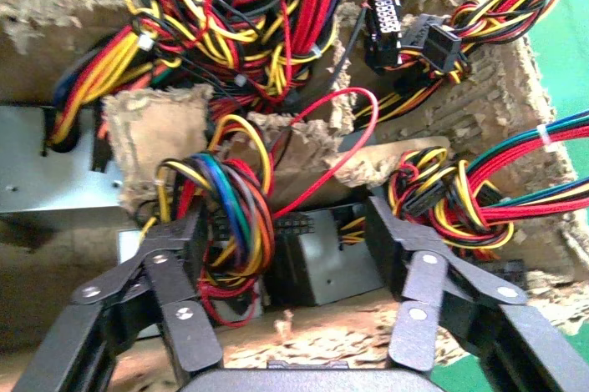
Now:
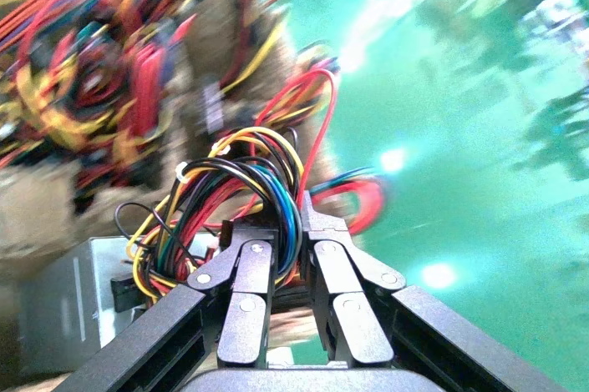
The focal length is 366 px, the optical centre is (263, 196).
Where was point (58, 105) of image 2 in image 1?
[206, 8]
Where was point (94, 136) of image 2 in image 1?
[246, 51]
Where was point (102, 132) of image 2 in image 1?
[256, 45]
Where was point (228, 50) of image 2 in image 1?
out of view
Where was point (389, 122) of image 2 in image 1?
hidden
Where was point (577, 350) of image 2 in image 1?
out of view
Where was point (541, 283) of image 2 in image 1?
out of view
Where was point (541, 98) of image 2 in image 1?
out of view
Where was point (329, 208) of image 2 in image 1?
[542, 159]
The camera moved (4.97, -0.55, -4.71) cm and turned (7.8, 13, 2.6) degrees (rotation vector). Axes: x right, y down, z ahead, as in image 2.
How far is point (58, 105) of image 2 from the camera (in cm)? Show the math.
In image 1: (206, 8)
Lens distortion: small
Corrected for the turn = (206, 8) rotated by (-7.8, -13, -2.6) degrees = (115, 62)
Disparity in x = 115 - 58 = 57 px
Pixels from centre = 115 - 263 = -148 px
Depth = (focal length * move right - pixels from centre * move ahead) / disparity = (366 * 4.97 - (-148) * (-4.71)) / 57 = (1819.02 - 697.08) / 57 = 1121.94 / 57 = 19.7 cm
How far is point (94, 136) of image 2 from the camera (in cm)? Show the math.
In image 1: (246, 51)
Lens distortion: small
Corrected for the turn = (246, 51) rotated by (-7.8, -13, -2.6) degrees = (157, 105)
Disparity in x = 157 - 94 = 63 px
Pixels from centre = 157 - 263 = -106 px
Depth = (focal length * move right - pixels from centre * move ahead) / disparity = (366 * 4.97 - (-106) * (-4.71)) / 63 = (1819.02 - 499.26) / 63 = 1319.76 / 63 = 20.9 cm
